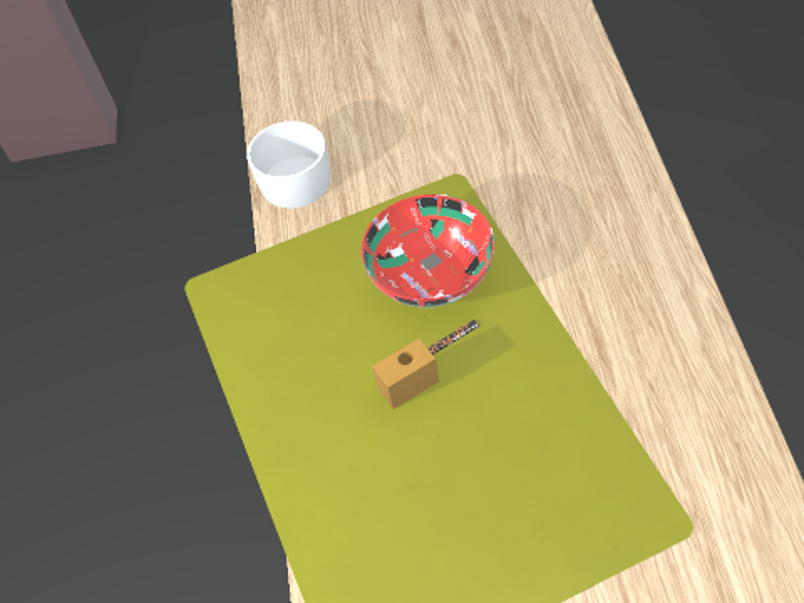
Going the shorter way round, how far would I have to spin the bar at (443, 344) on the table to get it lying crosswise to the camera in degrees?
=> About 33°.
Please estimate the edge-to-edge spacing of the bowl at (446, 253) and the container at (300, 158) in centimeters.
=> About 12.4 centimeters.
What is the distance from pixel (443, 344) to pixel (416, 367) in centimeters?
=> About 8.1 centimeters.
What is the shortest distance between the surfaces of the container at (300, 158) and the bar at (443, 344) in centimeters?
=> About 28.6 centimeters.
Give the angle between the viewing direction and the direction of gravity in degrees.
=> About 36°.
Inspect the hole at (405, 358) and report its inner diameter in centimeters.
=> About 1.7 centimeters.
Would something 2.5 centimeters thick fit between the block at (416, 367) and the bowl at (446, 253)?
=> Yes.
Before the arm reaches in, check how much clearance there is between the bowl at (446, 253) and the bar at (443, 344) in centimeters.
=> About 3.2 centimeters.
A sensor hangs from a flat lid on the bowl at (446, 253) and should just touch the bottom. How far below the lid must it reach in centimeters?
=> About 5.9 centimeters.
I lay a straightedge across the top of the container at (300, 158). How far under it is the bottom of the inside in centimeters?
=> About 6.1 centimeters.
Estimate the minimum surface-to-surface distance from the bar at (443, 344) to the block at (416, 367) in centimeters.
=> About 0.9 centimeters.
